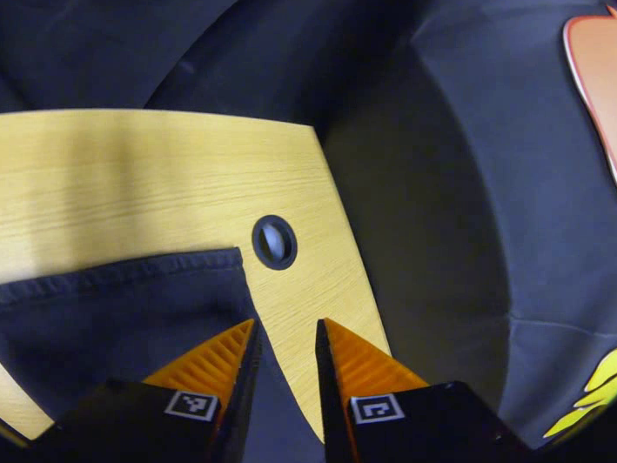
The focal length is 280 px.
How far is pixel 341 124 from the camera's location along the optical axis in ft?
0.983

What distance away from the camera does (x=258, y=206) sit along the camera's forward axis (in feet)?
0.803

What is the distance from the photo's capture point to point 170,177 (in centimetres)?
18.4

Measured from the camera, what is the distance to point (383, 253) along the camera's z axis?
31.0 cm

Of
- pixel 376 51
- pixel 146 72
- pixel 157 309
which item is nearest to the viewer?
pixel 157 309

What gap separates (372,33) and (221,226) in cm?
28.2

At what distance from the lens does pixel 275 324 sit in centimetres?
22.3

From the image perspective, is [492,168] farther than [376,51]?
No

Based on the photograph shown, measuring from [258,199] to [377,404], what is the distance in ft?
0.699

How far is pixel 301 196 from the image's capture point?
0.970ft

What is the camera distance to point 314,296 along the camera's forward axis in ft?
0.885

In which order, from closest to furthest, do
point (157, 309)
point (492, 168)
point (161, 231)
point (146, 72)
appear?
point (157, 309) < point (161, 231) < point (492, 168) < point (146, 72)

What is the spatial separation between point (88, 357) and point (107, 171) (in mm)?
133

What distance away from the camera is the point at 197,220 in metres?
0.195

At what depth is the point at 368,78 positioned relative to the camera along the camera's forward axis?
0.254 meters

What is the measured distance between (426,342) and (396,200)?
0.663 ft

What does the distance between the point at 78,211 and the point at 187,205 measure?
0.082m

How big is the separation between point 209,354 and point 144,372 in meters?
0.066

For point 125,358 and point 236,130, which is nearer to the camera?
point 125,358

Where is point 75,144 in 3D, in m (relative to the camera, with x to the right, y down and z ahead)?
(-0.155, -0.062, 0.128)

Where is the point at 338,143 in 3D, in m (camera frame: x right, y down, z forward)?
(0.036, -0.118, 0.311)

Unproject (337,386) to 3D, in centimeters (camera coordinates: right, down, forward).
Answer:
(1.1, 6.5, 8.7)

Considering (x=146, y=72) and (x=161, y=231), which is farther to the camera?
(x=146, y=72)
